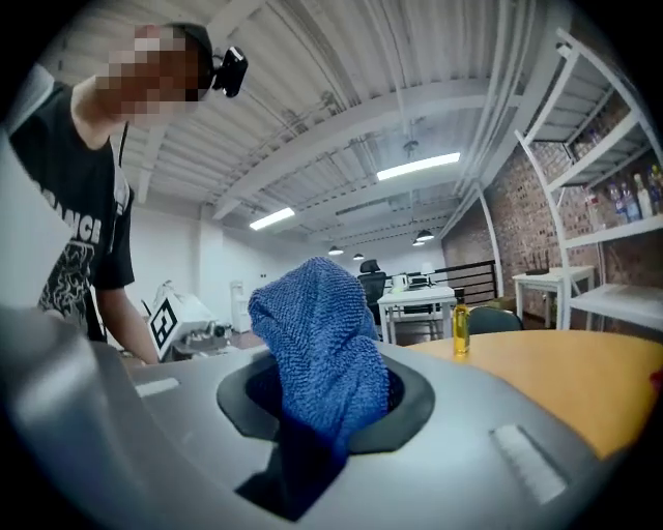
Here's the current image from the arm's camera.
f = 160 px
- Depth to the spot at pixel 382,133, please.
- 1.83 m
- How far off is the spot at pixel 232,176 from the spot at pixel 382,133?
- 2.64 m
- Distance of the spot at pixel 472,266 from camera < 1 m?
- No
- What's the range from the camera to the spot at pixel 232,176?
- 2.38 m
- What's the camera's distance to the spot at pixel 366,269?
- 2.31 m
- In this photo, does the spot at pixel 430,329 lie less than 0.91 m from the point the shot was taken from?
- No
